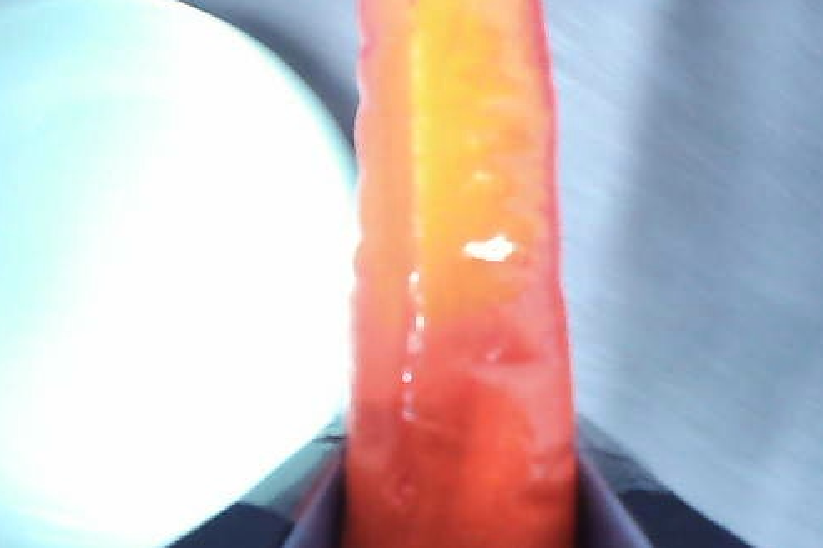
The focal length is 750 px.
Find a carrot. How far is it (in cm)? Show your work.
Location: (461, 324)
Edge pixels: (356, 290), (561, 290)
Apparent span = 561 - 356 = 205 px
True span ~ 2.9 cm
Depth = focal length * true span / apparent span = 750 * 2.9 / 205 = 10.6 cm
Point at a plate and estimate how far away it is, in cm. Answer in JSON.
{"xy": [114, 274], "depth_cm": 26.4}
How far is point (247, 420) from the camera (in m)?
0.254
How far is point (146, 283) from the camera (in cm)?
26.2
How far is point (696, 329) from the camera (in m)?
0.240
